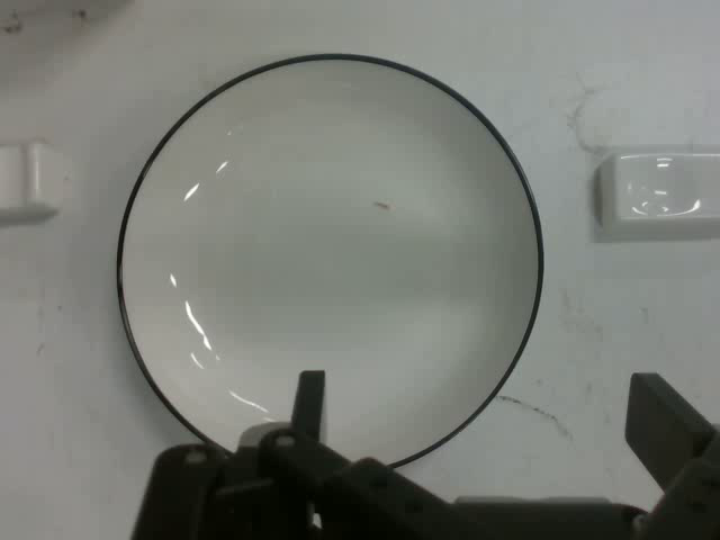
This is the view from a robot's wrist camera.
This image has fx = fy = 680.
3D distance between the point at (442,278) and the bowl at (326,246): 0.056 meters.
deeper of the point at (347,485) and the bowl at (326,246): The bowl at (326,246).
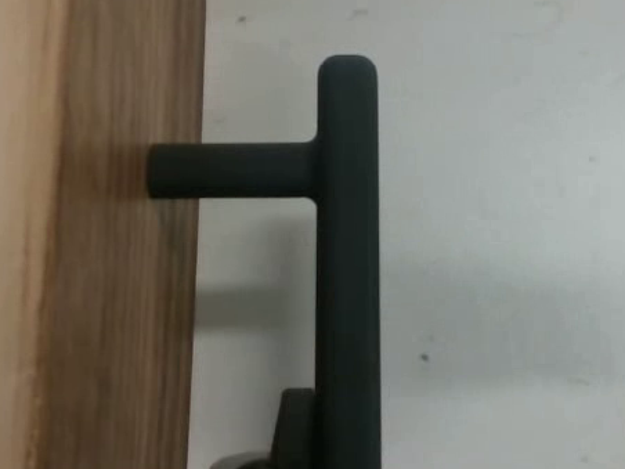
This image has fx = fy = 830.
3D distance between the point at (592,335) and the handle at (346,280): 0.119 meters.
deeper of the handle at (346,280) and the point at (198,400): The point at (198,400).
